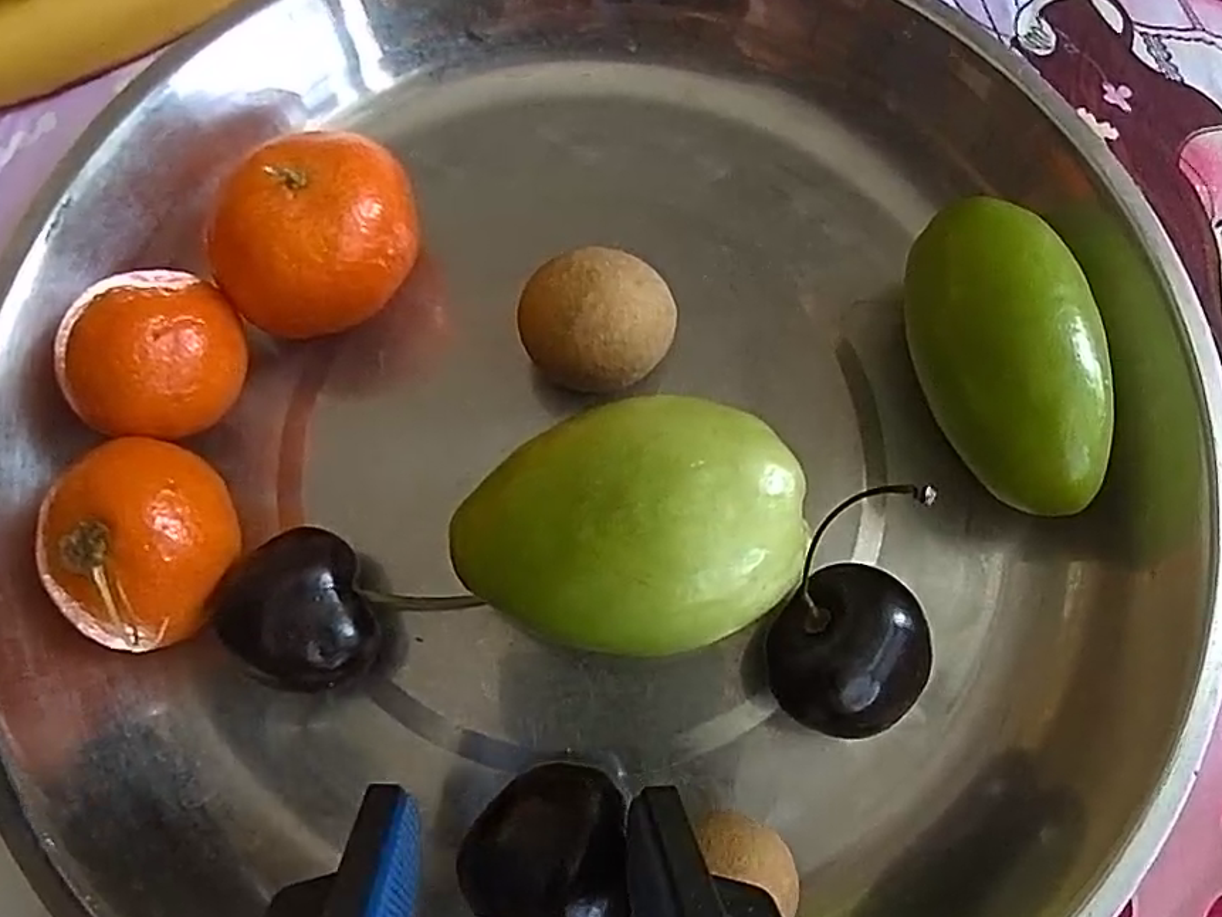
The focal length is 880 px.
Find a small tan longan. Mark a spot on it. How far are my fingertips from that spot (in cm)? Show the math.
Where the fingertips would meet: at (520, 819), depth ~ 12.9 cm
Small tan longan: at (598, 320), depth ~ 14.5 cm
Ahead = object depth - fingertip depth = 14.5 - 12.9 = 1.6 cm
Right of the fingertips ~ 1.3 cm
Down from the fingertips ~ -8.1 cm
Distance = sqrt(ahead**2 + right**2 + down**2) = sqrt(1.6**2 + 1.3**2 + (-8.1)**2) = 8.4 cm
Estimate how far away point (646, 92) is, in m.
0.17
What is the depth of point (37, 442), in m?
0.16
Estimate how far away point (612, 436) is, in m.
0.13
